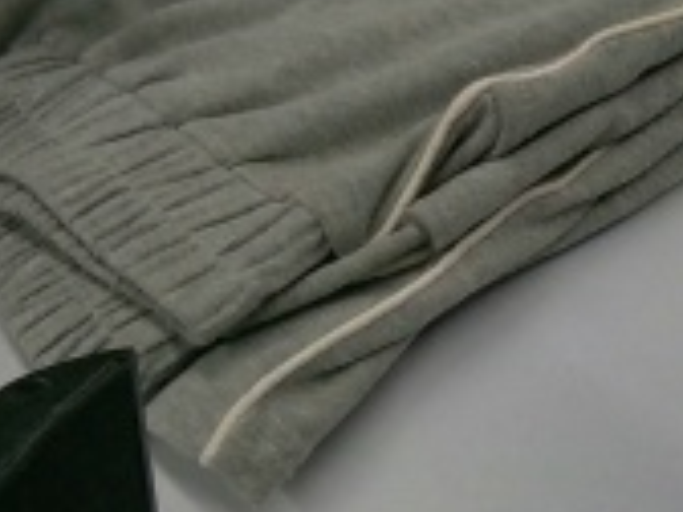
The garment near (331, 115) appears at a camera distance of 25.0 cm.
Measured from the camera, the closer of the spot at (221, 290) and the spot at (225, 91) is the spot at (221, 290).
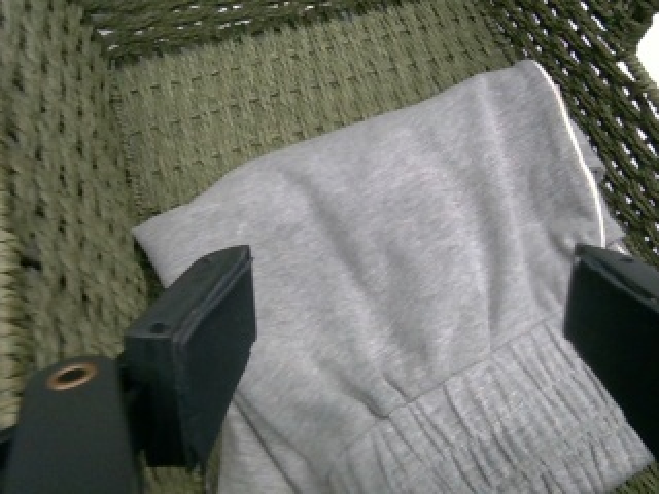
The spot at (618, 75) appears at a camera distance of 21.0 cm.
Measured from the camera, the closer of the garment near (410, 237) and the basket wall near (266, 83) is the garment.
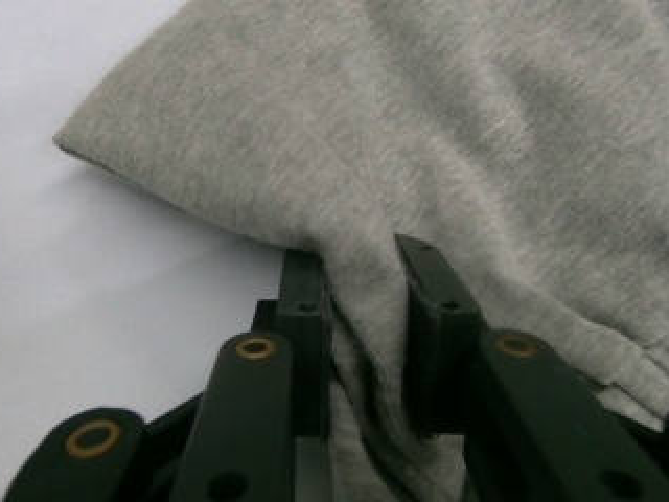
The spot at (582, 258) appears at a camera distance of 9.7 cm.
